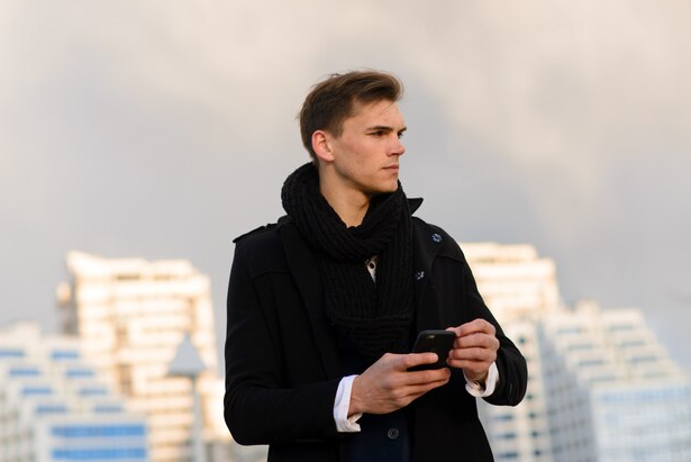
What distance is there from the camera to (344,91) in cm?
294

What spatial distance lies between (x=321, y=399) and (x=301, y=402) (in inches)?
2.0

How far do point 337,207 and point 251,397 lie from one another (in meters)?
0.50

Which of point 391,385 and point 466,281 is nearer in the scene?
point 391,385

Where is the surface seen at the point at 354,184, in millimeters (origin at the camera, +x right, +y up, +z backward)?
(20, 103, -2965)

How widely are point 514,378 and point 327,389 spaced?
42 cm

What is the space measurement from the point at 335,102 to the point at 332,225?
0.99 feet

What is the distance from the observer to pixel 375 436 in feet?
8.93

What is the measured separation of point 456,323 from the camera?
9.60 ft

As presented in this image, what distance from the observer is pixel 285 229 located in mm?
2943

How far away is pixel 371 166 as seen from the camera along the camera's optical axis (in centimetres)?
293

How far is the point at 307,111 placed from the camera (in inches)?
120

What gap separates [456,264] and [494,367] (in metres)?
0.32

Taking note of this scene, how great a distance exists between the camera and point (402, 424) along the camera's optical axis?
274cm

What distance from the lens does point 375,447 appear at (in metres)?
2.71

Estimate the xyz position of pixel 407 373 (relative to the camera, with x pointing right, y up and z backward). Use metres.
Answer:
(0.12, -0.27, -2.53)

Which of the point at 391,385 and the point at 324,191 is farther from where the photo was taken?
the point at 324,191

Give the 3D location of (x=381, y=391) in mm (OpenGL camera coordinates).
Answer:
(69, -309, -2547)

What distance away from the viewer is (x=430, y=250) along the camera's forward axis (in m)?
2.92

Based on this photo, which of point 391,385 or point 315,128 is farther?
point 315,128

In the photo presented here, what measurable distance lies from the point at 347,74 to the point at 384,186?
26 cm
